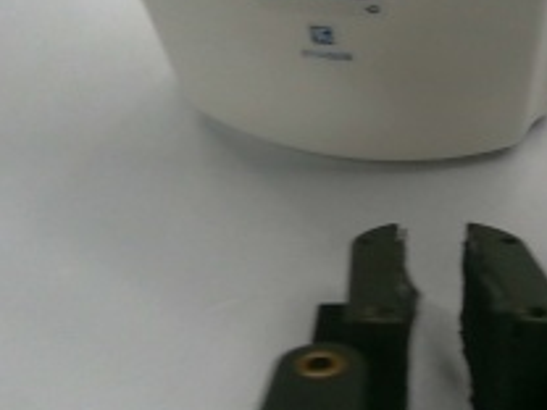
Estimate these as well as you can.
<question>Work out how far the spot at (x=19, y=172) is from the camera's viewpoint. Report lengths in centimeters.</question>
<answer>around 16.5 cm</answer>
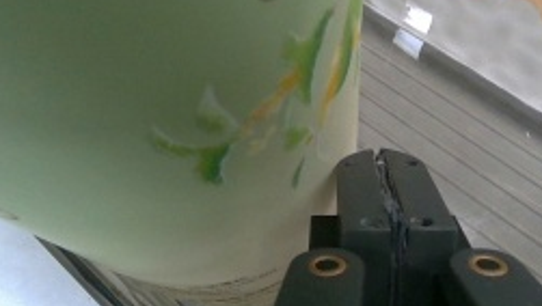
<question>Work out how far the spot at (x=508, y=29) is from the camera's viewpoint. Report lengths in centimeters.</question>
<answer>around 16.6 cm</answer>
